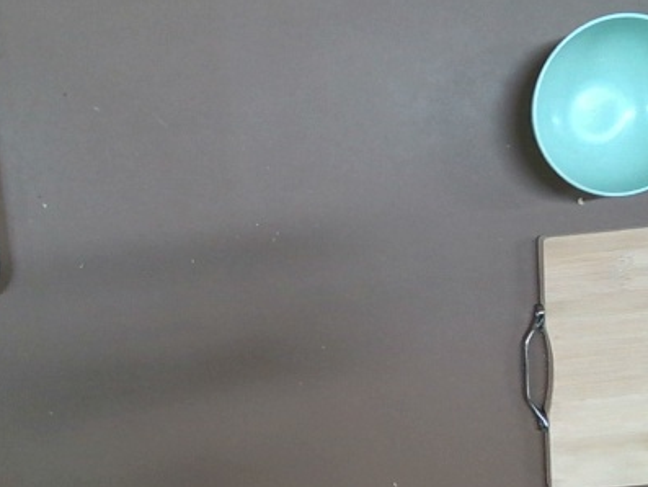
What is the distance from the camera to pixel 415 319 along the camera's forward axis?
0.549 meters

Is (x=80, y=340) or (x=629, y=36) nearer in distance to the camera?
(x=629, y=36)

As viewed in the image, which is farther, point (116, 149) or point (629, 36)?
point (116, 149)

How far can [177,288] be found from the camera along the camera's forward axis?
55.6 cm

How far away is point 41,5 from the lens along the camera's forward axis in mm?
532

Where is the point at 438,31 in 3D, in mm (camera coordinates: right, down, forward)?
(93, -170, 518)

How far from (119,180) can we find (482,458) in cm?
40.4

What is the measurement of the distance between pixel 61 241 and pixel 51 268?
2.7 centimetres

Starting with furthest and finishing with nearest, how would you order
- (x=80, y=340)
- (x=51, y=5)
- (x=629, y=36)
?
(x=80, y=340) → (x=51, y=5) → (x=629, y=36)

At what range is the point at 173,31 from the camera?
0.529m

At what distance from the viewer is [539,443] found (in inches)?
21.93

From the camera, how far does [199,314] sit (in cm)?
55.8

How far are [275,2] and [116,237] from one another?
9.32 inches

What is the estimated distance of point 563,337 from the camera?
0.533 metres

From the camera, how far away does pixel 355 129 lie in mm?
531

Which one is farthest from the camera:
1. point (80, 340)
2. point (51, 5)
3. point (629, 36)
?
point (80, 340)

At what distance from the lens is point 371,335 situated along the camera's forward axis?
1.814 feet

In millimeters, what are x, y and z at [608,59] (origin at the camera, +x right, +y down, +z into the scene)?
(224, -145, 496)

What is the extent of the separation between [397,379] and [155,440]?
229mm

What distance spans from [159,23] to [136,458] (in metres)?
0.382

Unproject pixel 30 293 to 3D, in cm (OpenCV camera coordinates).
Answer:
(-25.9, 4.4, 56.4)

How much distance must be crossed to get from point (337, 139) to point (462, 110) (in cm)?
10.7

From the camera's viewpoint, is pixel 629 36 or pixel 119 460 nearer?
pixel 629 36
